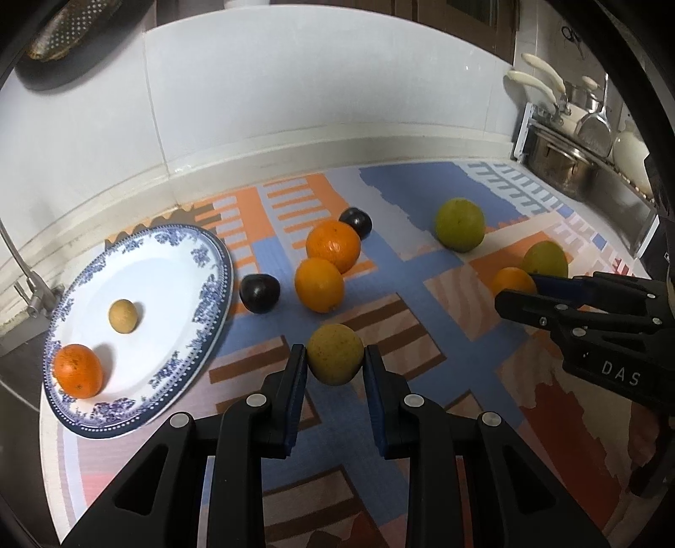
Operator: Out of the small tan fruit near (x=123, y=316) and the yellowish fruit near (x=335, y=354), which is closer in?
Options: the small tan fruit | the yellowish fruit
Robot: the yellowish fruit
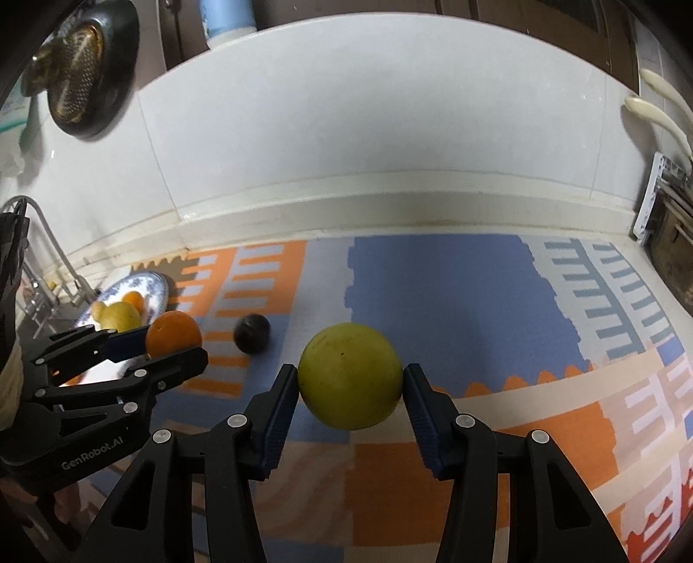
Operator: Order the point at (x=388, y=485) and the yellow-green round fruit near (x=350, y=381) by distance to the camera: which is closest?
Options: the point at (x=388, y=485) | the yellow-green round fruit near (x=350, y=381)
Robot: the yellow-green round fruit near (x=350, y=381)
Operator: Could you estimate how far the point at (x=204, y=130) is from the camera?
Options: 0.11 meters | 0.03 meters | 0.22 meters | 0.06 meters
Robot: 0.22 meters
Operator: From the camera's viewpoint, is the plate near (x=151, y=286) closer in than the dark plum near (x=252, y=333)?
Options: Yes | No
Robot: No
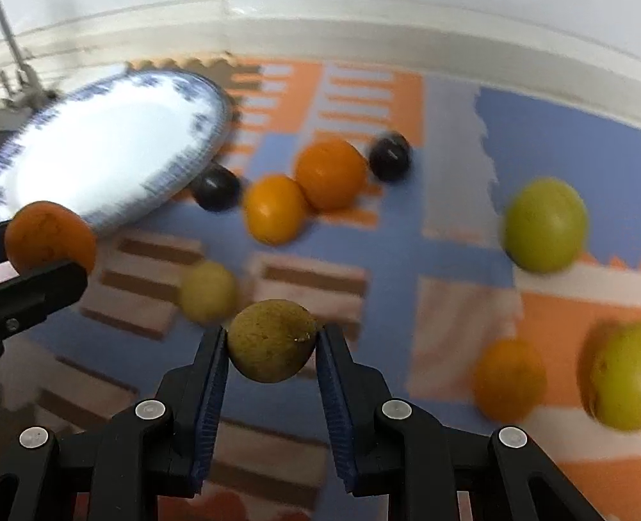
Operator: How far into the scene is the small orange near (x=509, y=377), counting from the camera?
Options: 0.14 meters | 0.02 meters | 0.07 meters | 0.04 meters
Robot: 0.14 meters
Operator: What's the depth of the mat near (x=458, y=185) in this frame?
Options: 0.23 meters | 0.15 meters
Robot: 0.23 meters
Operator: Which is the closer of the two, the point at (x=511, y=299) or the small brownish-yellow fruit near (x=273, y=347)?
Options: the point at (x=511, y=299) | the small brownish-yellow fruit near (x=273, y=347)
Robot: the small brownish-yellow fruit near (x=273, y=347)
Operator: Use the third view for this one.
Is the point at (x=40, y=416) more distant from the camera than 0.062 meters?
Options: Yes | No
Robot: Yes
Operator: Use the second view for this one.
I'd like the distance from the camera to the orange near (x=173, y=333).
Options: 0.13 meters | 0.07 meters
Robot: 0.13 meters
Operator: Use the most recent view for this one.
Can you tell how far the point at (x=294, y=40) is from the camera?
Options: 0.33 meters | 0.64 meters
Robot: 0.33 meters
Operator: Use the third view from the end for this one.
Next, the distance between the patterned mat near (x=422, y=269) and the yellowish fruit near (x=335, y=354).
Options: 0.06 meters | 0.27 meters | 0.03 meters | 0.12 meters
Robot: 0.12 meters
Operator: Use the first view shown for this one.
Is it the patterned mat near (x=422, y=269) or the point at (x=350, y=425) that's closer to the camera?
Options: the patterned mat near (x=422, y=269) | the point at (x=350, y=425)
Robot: the point at (x=350, y=425)
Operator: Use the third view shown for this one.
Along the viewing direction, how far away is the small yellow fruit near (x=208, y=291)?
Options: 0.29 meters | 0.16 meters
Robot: 0.16 meters
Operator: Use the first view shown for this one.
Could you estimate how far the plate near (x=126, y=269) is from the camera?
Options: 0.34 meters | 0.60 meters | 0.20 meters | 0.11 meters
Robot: 0.20 meters
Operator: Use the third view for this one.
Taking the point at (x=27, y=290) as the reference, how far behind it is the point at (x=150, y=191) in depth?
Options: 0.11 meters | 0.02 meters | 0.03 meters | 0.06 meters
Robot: 0.11 meters
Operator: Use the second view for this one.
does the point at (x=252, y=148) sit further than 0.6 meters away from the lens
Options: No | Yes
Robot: No
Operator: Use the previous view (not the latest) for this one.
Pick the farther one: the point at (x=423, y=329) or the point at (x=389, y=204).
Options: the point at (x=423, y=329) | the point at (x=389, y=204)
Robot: the point at (x=389, y=204)
